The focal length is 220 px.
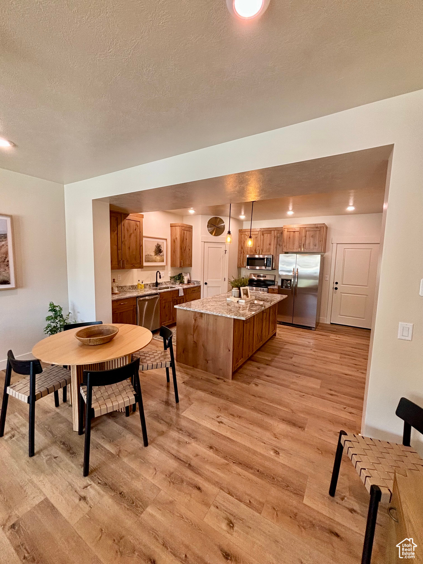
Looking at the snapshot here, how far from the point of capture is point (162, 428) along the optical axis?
2.08 m

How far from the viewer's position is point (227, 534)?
1.30 metres

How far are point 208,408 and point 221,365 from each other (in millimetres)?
717

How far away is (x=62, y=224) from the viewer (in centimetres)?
359

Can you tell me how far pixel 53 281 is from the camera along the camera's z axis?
3521mm

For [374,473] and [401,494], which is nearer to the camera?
[401,494]

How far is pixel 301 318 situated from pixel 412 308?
3945 millimetres

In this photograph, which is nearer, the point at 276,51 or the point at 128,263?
the point at 276,51

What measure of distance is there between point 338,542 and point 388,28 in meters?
2.73

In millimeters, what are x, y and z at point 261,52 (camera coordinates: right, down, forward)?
(272, -1237, 1183)

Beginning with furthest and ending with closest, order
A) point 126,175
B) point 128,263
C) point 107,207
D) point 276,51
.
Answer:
point 128,263, point 107,207, point 126,175, point 276,51

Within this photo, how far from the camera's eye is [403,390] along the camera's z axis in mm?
1608

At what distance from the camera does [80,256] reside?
348 centimetres

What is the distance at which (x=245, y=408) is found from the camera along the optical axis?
7.89 feet

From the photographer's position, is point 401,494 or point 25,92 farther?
point 25,92

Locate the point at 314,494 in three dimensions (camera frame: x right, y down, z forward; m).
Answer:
(0.72, 1.48, 1.53)

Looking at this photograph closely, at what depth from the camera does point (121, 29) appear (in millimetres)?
1087

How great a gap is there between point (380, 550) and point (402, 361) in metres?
1.09

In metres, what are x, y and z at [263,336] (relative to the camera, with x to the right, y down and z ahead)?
(0.95, 1.01, 4.02)

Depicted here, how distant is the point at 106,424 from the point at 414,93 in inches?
142

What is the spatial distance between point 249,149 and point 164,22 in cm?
115

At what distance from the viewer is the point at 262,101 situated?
1.55m

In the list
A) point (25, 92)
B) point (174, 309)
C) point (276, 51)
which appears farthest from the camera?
point (174, 309)
